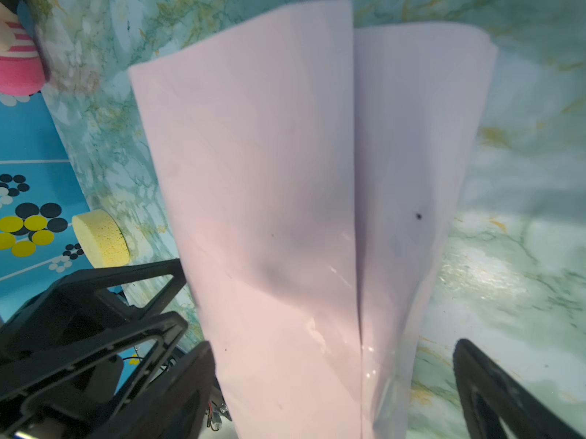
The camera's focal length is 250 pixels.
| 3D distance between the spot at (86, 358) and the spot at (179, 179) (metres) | 0.10 |
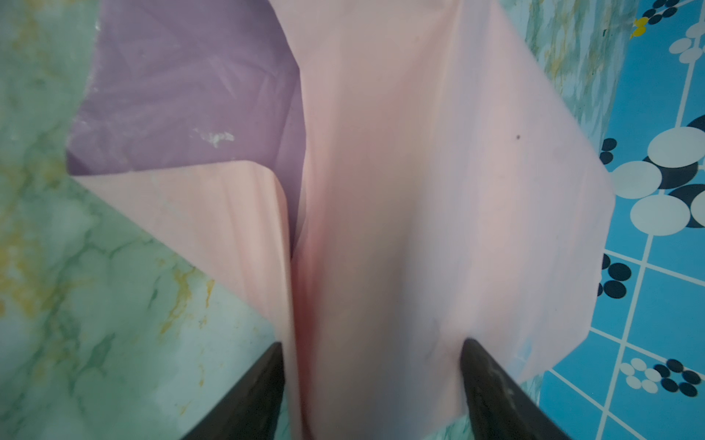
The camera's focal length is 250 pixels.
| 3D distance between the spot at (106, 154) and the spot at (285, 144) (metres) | 0.06 |
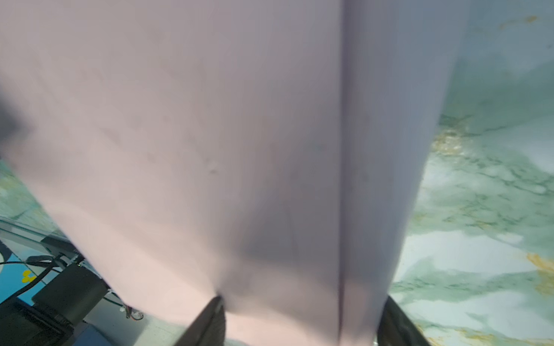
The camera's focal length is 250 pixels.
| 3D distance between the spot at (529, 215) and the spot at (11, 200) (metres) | 0.57 |
